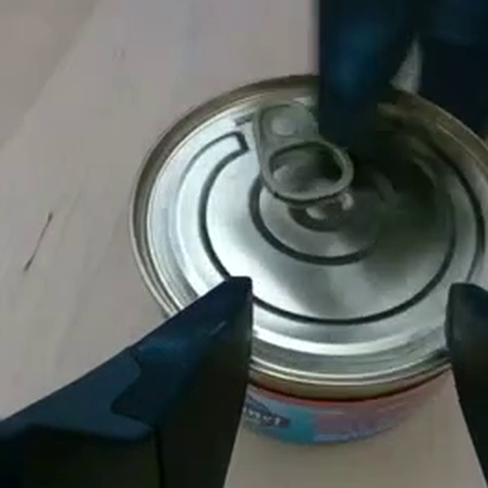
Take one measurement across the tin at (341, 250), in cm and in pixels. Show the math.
True size ≈ 7.6 cm
Edges: (224, 95), (441, 382)
Apparent size = sqrt((441 - 224)^2 + (382 - 95)^2) = 360 px
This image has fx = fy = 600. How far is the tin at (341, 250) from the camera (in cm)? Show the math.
Depth = focal length * true size / apparent size = 600 * 7.6 / 360 = 12.7 cm
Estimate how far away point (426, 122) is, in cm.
13.4
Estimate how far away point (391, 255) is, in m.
0.120
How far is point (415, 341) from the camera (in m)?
0.110
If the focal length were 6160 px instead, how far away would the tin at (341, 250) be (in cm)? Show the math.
Depth = focal length * true size / apparent size = 6160 * 7.6 / 360 = 130.0 cm
